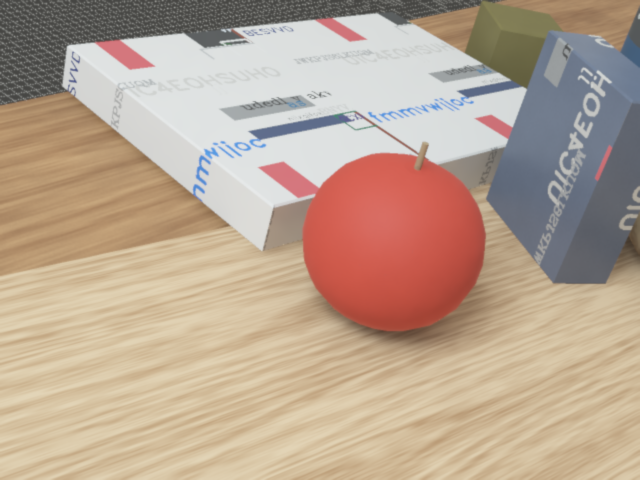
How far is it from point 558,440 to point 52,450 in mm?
168

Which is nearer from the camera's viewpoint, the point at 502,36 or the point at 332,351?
the point at 332,351

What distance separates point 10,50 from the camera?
1928mm

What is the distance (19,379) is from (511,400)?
0.167 m

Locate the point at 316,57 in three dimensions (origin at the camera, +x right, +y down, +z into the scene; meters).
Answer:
(-0.002, -0.094, 0.535)

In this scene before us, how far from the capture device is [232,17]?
7.681 ft

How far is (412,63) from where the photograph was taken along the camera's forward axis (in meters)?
0.561

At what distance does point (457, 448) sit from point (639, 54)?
27.3cm

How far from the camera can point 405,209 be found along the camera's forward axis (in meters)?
0.348

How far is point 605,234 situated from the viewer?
1.426 ft

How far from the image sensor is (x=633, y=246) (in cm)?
49.0

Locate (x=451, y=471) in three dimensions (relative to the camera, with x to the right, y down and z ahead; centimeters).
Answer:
(4.1, 7.3, 32.9)

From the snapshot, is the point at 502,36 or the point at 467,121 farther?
the point at 502,36

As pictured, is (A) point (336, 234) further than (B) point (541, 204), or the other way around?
(B) point (541, 204)

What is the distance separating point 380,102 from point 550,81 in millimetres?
91

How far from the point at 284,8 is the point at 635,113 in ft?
7.023

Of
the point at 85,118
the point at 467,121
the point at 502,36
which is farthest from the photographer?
the point at 502,36

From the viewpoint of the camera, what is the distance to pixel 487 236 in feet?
1.523

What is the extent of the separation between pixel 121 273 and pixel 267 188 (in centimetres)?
6.9

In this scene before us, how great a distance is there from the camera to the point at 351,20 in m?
0.595

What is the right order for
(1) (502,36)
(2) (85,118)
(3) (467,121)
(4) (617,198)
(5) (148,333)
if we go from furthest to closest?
(1) (502,36)
(3) (467,121)
(2) (85,118)
(4) (617,198)
(5) (148,333)

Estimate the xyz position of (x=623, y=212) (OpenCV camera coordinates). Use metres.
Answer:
(0.125, -0.011, 0.430)

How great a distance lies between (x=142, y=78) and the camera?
1.523ft
